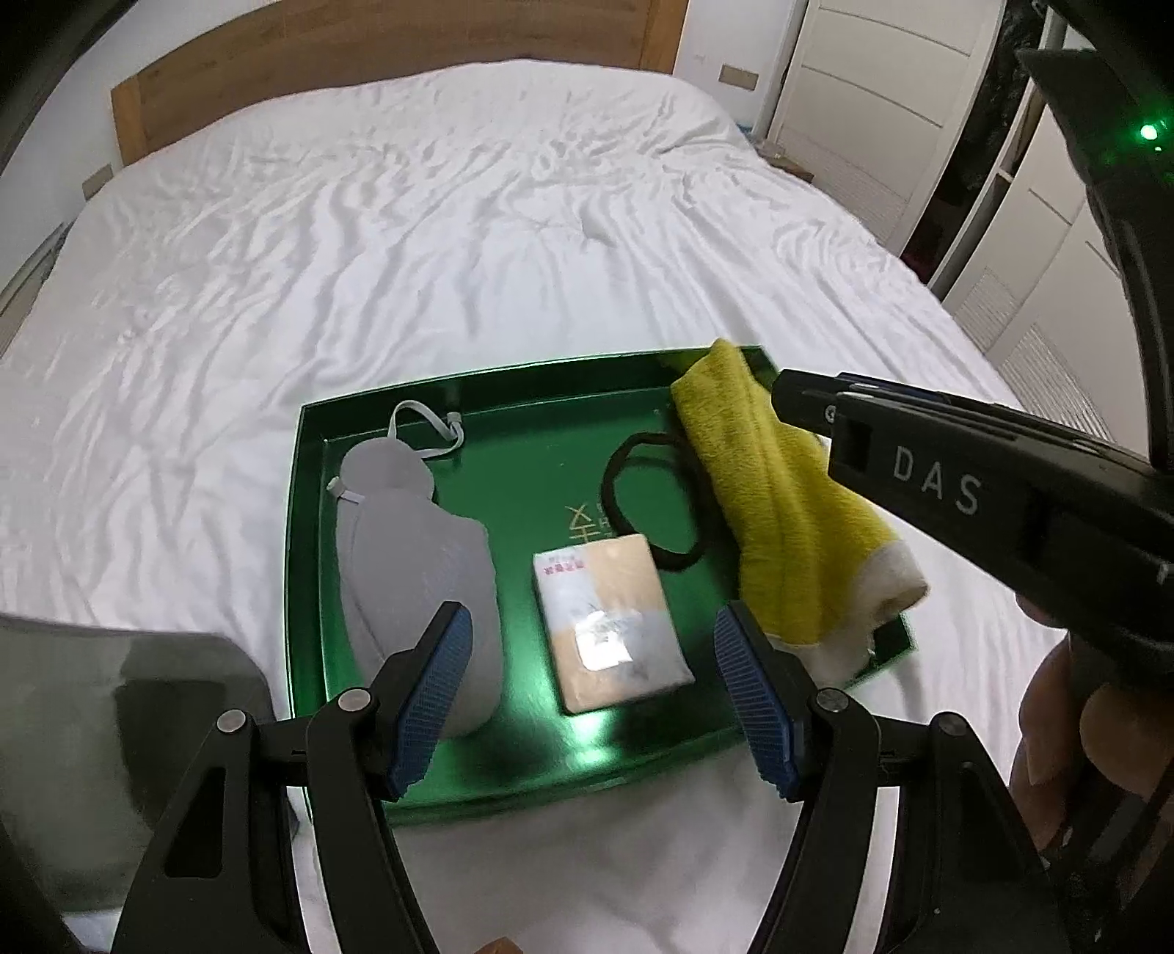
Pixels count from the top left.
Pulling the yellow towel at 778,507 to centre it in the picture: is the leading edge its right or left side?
left
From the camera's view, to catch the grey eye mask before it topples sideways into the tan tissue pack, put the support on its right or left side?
right
